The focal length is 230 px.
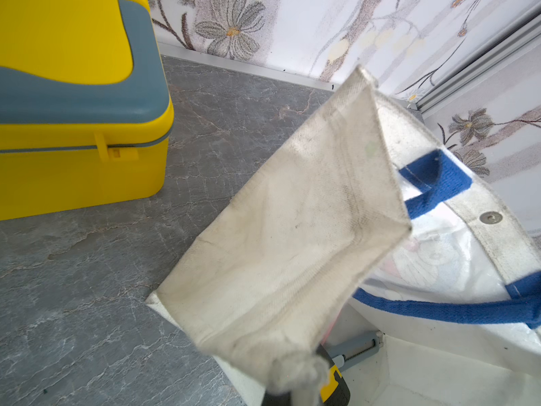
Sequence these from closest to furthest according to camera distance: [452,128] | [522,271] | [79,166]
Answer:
1. [522,271]
2. [79,166]
3. [452,128]

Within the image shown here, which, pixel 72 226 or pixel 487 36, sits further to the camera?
pixel 487 36

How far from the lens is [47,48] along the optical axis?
0.132 metres

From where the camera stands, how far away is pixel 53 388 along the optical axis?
0.201 m

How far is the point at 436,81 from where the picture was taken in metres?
0.596

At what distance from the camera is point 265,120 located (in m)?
0.338

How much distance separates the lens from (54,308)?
0.209 m

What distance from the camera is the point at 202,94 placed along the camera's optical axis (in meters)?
0.302

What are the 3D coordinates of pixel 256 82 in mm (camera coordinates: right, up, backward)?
(-19, 170, -340)

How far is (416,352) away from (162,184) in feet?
1.122

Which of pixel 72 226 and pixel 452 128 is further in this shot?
pixel 452 128

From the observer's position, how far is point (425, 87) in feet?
2.004

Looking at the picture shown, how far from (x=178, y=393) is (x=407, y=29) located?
0.638 meters

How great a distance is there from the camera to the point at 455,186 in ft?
0.364

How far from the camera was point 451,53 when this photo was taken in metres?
0.509

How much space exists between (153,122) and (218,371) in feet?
0.788

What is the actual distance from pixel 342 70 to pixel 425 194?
437 millimetres

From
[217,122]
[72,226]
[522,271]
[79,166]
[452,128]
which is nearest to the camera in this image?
[522,271]

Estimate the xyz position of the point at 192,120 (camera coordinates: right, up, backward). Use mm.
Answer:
(-94, 96, -290)

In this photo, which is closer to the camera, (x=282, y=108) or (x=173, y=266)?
(x=173, y=266)

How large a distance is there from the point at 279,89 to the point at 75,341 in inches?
14.25

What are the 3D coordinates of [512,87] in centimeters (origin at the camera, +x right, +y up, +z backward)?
(57.0, 25.5, -47.3)

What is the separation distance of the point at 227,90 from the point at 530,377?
434mm
